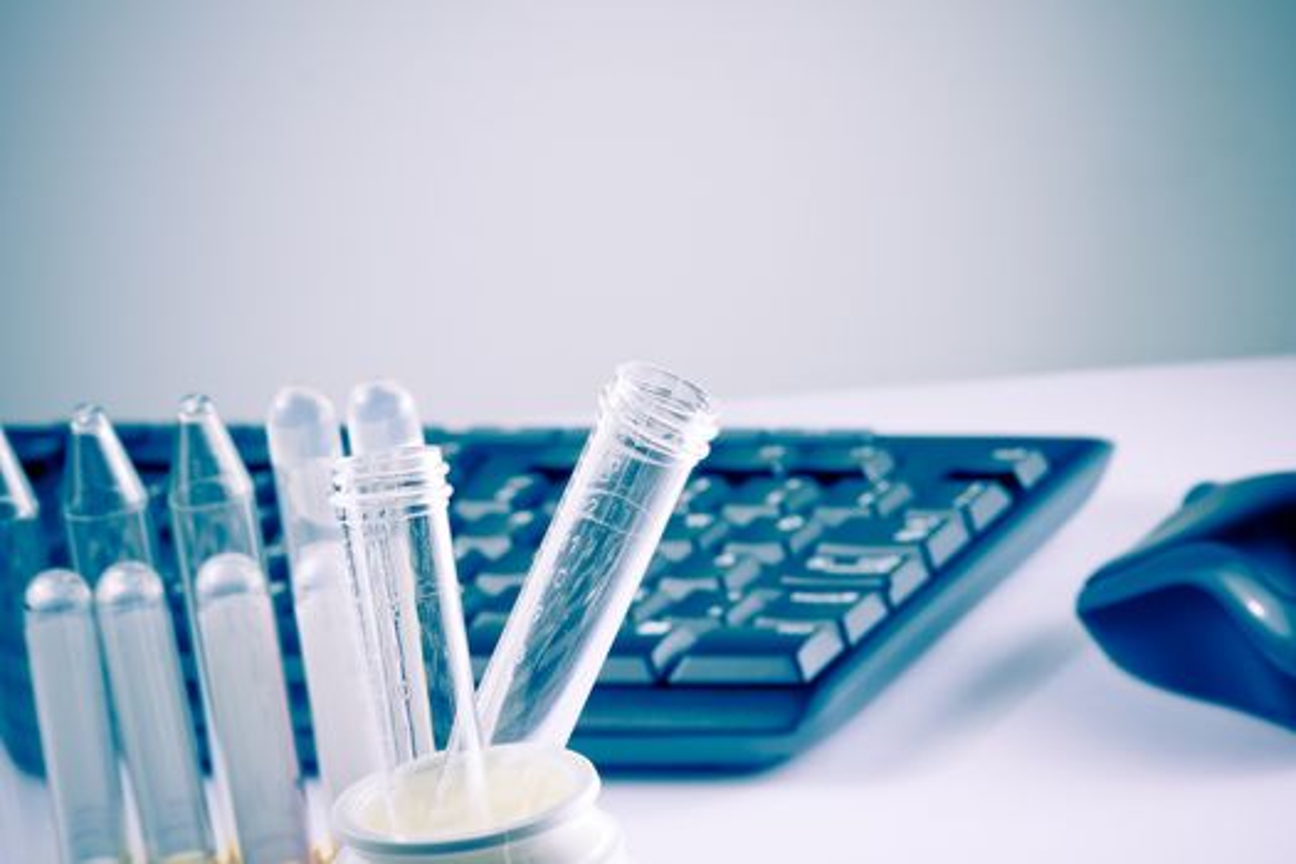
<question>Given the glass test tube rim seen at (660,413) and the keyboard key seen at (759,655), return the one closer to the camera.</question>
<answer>glass test tube rim</answer>
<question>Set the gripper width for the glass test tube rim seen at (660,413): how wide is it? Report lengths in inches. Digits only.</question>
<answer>0.7</answer>
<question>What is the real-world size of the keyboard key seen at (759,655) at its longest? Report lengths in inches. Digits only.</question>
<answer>1.2</answer>
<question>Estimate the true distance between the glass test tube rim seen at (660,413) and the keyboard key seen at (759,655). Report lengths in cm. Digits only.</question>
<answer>9.3</answer>
